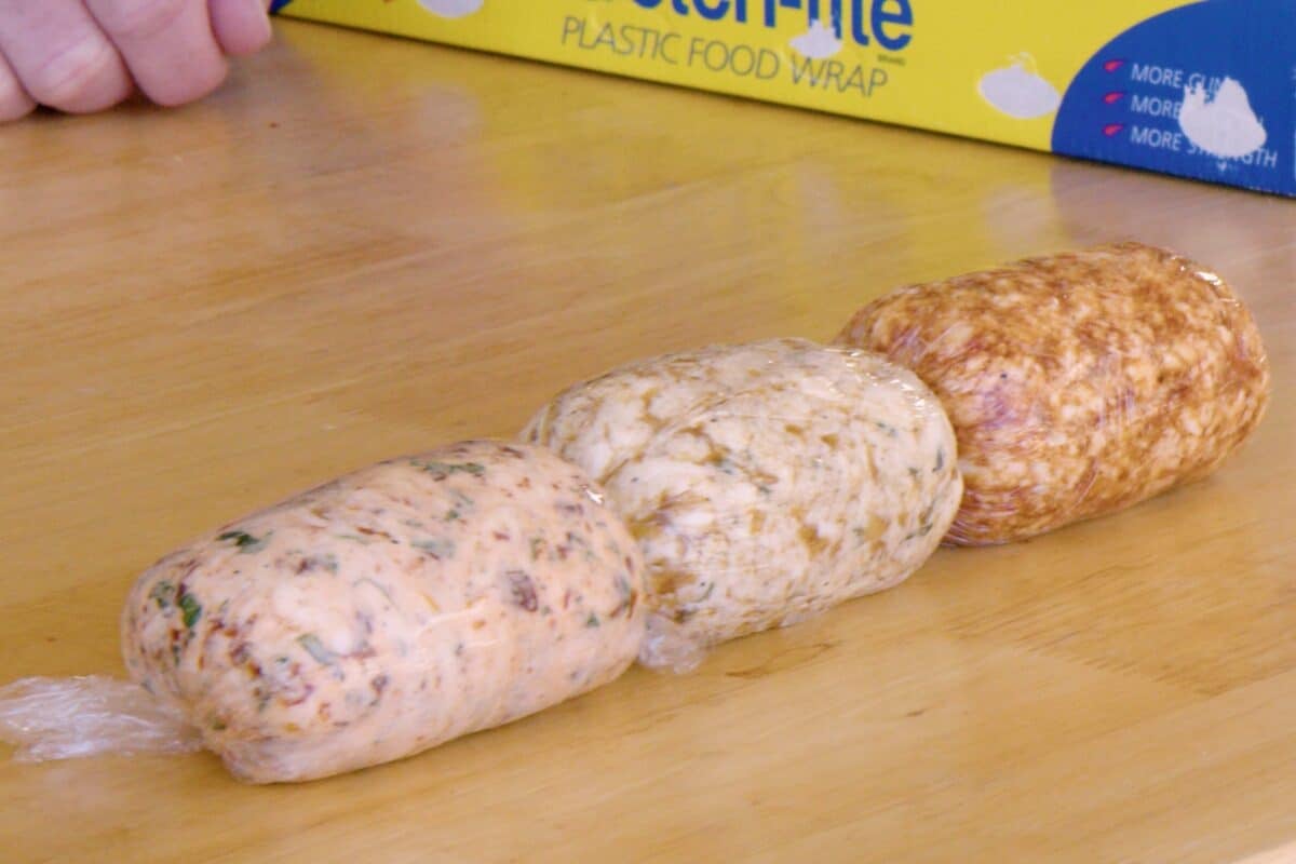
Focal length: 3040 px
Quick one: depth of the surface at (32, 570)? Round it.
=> 63 cm
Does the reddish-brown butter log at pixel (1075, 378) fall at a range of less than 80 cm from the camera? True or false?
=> true
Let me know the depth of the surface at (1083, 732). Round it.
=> 55 cm
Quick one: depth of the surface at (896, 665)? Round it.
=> 58 cm
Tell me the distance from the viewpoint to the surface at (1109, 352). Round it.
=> 62 cm
